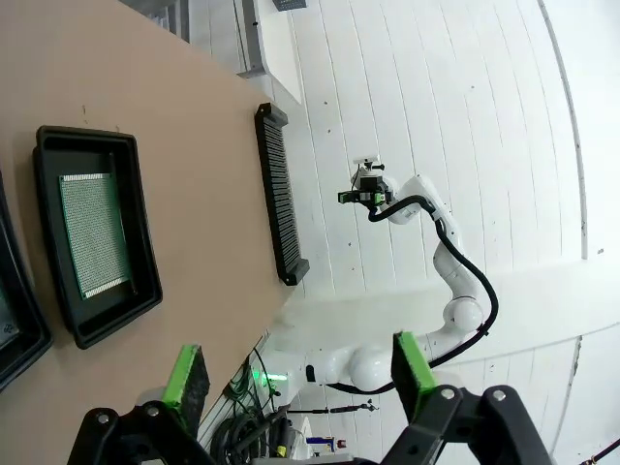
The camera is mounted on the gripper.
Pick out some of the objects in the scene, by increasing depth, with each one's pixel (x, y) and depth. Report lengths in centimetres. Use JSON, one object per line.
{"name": "black plastic tray", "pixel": [33, 338], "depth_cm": 20.0}
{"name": "black plastic tray", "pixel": [59, 151], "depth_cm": 26.3}
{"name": "green perforated circuit board", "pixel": [92, 218], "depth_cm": 30.6}
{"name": "black slotted rack", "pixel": [269, 120], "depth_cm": 88.9}

